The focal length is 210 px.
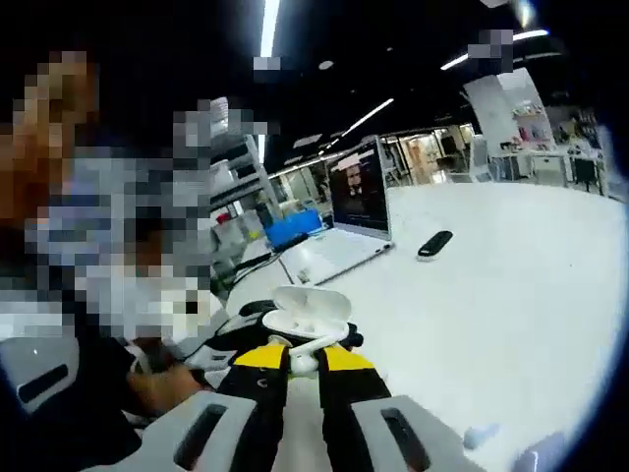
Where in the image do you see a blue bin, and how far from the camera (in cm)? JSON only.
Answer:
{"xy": [291, 228], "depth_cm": 97.8}

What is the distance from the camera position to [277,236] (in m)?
0.987

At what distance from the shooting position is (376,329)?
25.1 cm

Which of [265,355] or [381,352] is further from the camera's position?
[381,352]

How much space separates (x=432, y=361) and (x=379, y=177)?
39.2 cm

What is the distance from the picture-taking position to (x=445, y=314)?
0.216 metres

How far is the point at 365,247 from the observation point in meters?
0.497

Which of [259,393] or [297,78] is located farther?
[297,78]

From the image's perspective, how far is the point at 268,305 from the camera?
376 mm

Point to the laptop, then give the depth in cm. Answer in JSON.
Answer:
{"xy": [356, 202], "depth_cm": 57.2}

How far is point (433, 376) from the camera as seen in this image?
149 mm

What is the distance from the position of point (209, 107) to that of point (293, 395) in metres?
2.477

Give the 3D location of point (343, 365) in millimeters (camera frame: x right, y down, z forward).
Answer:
(17, 55, 85)

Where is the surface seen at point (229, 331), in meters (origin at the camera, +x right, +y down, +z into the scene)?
(-0.070, 0.076, 0.169)

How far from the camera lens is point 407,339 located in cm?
21.2

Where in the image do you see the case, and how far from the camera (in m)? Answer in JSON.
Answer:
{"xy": [301, 313], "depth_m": 0.154}

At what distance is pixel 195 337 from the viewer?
164 mm

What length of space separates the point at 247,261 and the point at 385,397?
86.3 centimetres

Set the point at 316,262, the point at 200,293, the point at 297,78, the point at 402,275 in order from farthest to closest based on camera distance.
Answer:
the point at 297,78
the point at 316,262
the point at 402,275
the point at 200,293

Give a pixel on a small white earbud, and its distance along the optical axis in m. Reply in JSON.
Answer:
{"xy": [304, 365], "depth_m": 0.104}

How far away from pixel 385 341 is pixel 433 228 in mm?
378
